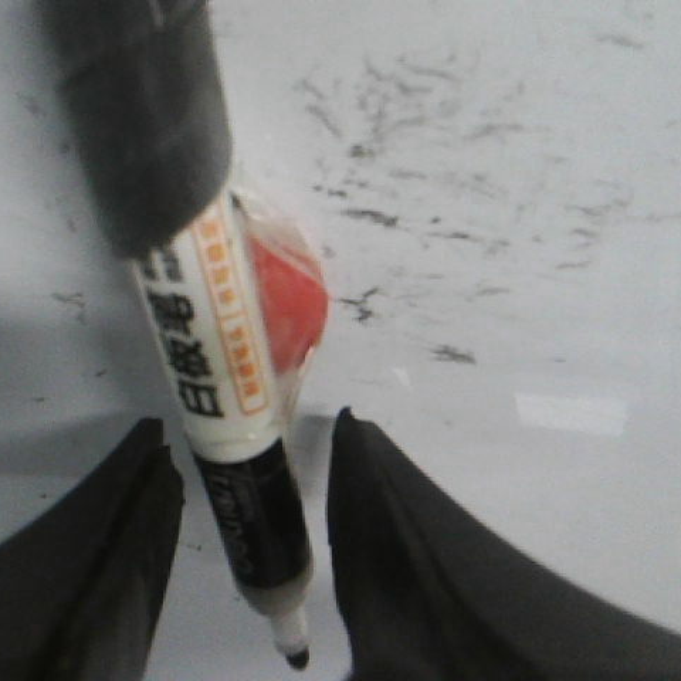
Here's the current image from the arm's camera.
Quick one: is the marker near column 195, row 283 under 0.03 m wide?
yes
